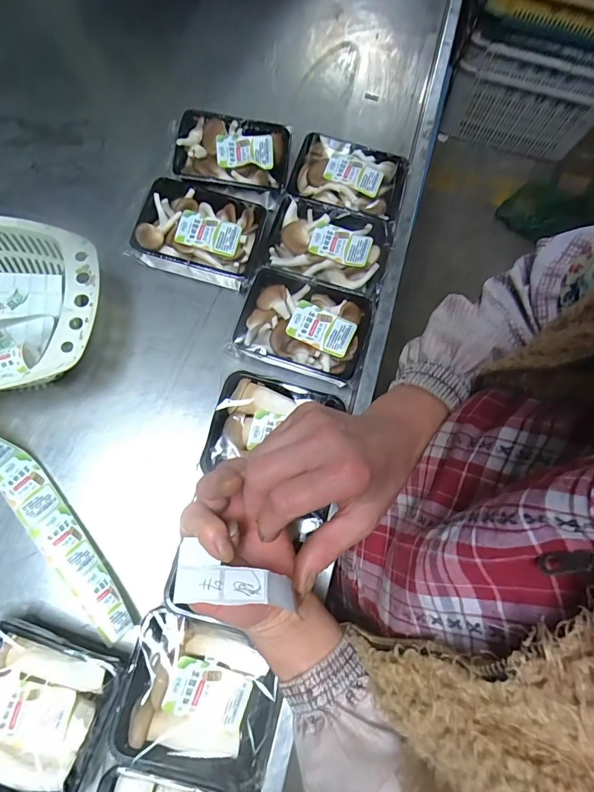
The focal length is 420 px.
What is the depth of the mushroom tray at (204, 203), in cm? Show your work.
Edge pixels: (137, 218), (260, 257)
True size: about 18.2 cm
Size in pixels = sqrt((260 - 137)^2 + (257 - 218)^2) = 129 px
Distance = focal length * true size / size in pixels = 420 * 18.2 / 129 = 59.3 cm
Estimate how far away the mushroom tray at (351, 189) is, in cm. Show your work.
Edge pixels: (294, 161), (402, 191)
True size: about 16.6 cm
Size in pixels = sqrt((402 - 294)^2 + (191 - 161)^2) = 112 px
Distance = focal length * true size / size in pixels = 420 * 16.6 / 112 = 62.3 cm
